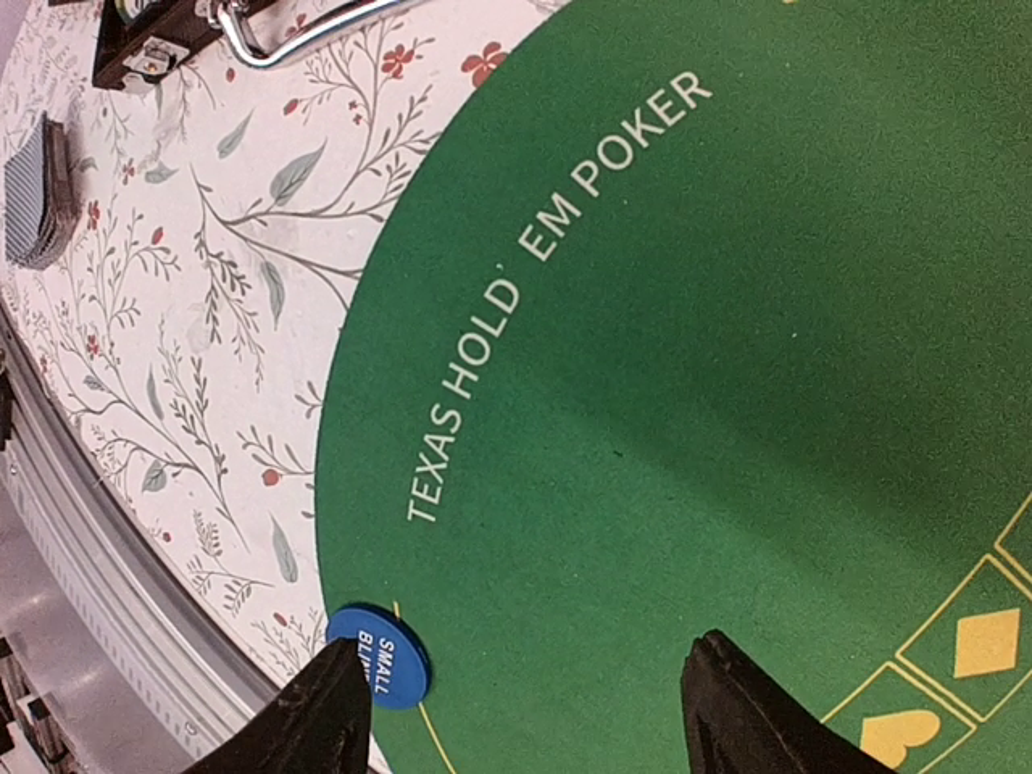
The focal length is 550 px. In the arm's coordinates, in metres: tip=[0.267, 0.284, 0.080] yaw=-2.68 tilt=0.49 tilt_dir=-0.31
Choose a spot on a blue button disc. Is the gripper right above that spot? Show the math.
Blue button disc: pixel (392, 653)
Going straight down, the gripper lands at: (606, 536)
Gap right in the picture ~ -0.079 m
Gap up in the picture ~ -0.059 m
Picture right, in the arm's axes = (cos(yaw), sin(yaw)) = (cos(-2.68), sin(-2.68)) = (-0.895, -0.445)
Picture up, in the arm's axes = (-sin(yaw), cos(yaw)) = (0.445, -0.895)
Move = gap right * picture right + gap up * picture up = -0.079 * (-0.895, -0.445) + (-0.059) * (0.445, -0.895) = (0.044, 0.088) m
Goal = tip + move = (0.267, 0.284) + (0.044, 0.088) = (0.311, 0.372) m
Length of the move = sqrt(0.044**2 + 0.088**2) = 0.098 m
Lined up (within 0.02 m)? 0.098 >= 0.02, so no
